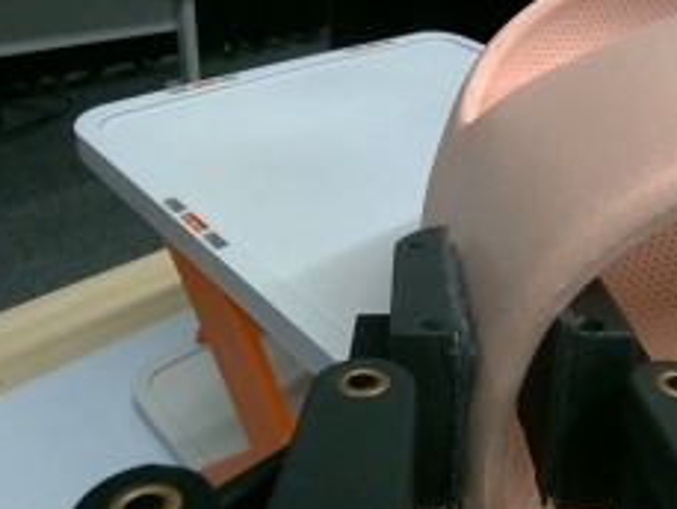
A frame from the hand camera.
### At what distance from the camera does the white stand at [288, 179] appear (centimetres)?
25.4 cm

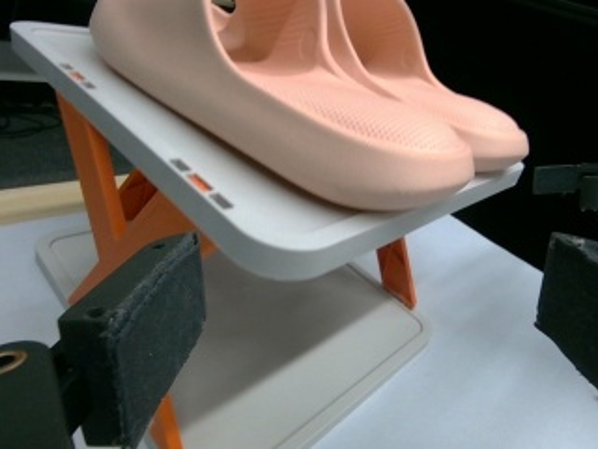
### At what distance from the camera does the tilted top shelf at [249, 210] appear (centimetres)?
14.0 cm

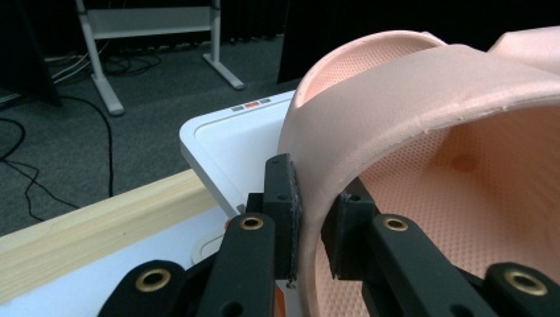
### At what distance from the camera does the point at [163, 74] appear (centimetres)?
186.4 cm

